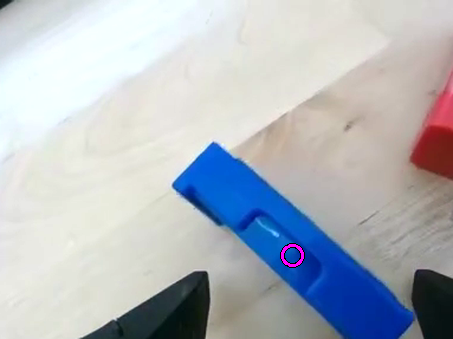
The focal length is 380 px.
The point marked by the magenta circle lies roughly 0.024 m from the fingertips.
